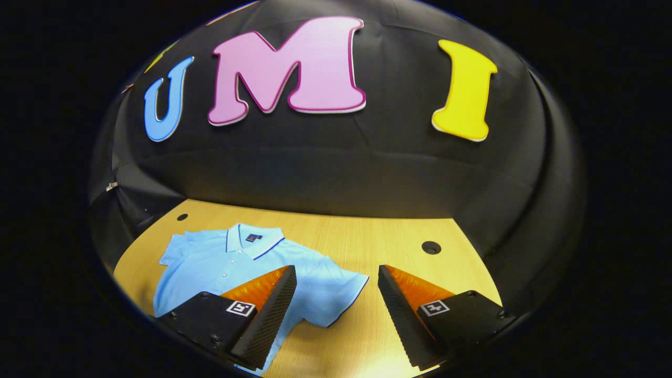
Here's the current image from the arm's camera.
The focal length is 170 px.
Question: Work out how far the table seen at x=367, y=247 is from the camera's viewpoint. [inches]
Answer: ~14.6 in

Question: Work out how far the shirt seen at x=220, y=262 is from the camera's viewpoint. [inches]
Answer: ~11.5 in

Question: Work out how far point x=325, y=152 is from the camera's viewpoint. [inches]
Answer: ~13.6 in

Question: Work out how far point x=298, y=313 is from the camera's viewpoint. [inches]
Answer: ~8.1 in

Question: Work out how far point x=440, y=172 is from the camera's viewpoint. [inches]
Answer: ~13.7 in

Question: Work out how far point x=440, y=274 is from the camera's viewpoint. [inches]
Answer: ~10.5 in

